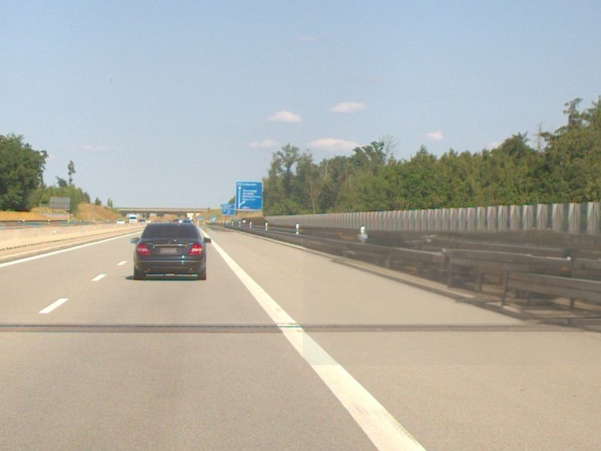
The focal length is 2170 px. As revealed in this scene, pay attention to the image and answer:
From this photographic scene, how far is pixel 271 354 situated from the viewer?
23.7 m

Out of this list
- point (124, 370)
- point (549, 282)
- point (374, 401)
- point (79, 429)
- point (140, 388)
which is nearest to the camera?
point (79, 429)

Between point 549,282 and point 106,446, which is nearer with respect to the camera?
point 106,446

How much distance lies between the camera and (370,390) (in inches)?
749

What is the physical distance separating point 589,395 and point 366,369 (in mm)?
3264

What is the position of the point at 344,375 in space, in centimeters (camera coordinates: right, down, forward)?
(43, 142, 2085)

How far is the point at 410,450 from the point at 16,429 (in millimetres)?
3003

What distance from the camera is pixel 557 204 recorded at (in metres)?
47.3

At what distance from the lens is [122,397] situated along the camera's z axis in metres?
18.3

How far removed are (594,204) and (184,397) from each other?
1028 inches

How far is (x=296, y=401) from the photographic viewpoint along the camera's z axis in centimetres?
1781

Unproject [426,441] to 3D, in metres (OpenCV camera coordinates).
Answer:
(0.86, 1.46, 14.81)

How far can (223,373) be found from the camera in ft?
68.5

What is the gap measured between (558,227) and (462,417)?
101 feet

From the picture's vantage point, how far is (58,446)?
14.3 metres

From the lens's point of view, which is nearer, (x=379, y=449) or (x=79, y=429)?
(x=379, y=449)

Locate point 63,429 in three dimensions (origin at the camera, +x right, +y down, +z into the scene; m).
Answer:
(-1.70, 1.45, 15.54)

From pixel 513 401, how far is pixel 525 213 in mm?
35662

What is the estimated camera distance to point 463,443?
14725mm

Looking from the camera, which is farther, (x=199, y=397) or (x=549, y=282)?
(x=549, y=282)

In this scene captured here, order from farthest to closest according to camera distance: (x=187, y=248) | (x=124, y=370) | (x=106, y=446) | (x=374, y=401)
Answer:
(x=187, y=248) > (x=124, y=370) > (x=374, y=401) > (x=106, y=446)

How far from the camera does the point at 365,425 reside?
1586cm

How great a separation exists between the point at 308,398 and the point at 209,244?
32.1 m
